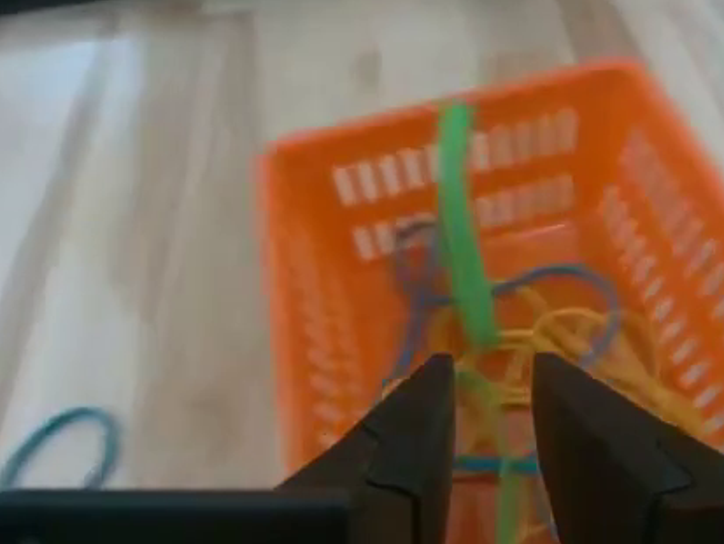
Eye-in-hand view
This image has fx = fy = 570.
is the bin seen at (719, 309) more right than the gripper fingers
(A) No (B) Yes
(B) Yes
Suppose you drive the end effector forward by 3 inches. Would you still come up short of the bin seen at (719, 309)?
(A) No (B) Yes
(A) No
